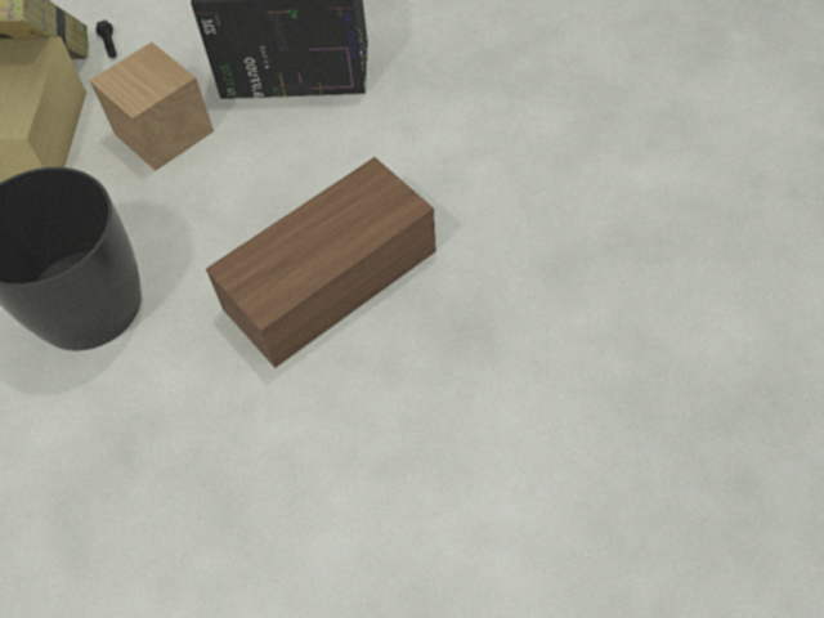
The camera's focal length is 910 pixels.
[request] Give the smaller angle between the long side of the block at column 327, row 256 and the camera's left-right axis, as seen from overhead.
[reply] 40 deg
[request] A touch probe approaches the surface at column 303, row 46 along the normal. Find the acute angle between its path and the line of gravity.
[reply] 90 deg
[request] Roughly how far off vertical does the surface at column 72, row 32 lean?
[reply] 0 deg
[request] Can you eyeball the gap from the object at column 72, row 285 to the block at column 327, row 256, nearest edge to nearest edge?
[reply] 3.5 cm
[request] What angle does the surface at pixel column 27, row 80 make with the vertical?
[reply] 90 deg
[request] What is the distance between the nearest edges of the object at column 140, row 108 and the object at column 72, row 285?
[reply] 5.6 cm
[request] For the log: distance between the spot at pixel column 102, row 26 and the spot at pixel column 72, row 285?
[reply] 23.4 cm
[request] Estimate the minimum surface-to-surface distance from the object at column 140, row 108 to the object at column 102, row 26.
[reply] 5.0 cm
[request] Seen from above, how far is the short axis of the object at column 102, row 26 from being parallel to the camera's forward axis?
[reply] 68 deg
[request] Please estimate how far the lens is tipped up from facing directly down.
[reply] 33 deg
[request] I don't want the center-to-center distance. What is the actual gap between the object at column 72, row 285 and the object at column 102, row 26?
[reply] 14.7 cm
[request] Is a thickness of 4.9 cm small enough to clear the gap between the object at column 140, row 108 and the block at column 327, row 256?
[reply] yep
